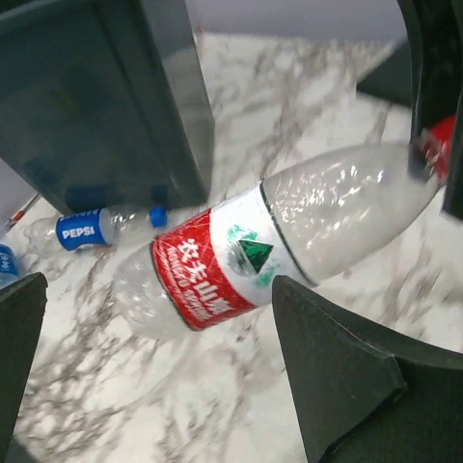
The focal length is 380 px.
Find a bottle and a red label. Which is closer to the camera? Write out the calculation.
Bottle: pixel (328, 211), depth: about 19.0 cm
Red label: pixel (193, 279), depth: about 22.2 cm
Compare the depths: 19.0 < 22.2
Closer to the camera: bottle
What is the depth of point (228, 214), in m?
0.217
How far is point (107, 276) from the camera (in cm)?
57.9
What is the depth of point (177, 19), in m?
0.466
